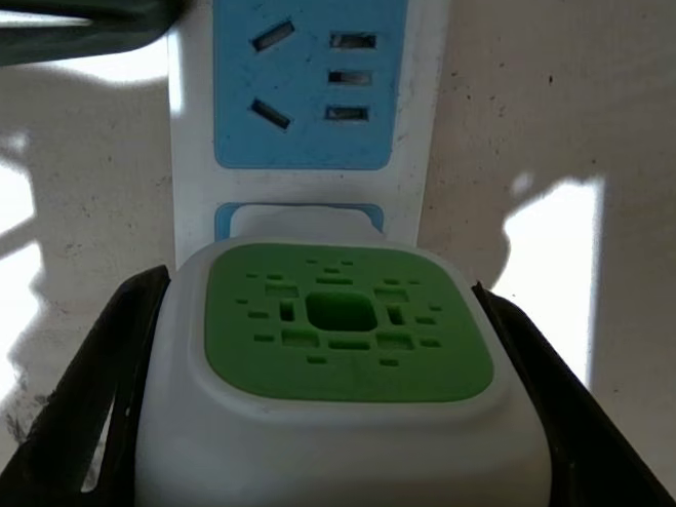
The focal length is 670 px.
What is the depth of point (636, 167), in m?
0.167
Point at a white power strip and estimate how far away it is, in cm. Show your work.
Location: (209, 187)
Opposite edges: (171, 110), (434, 110)
Apparent span = 434 - 171 = 263 px
Physical span ≈ 6.1 cm
Depth = focal length · physical span / apparent span = 670 · 6.1 / 263 = 15.5 cm
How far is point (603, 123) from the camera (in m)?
0.160
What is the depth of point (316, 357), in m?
0.083
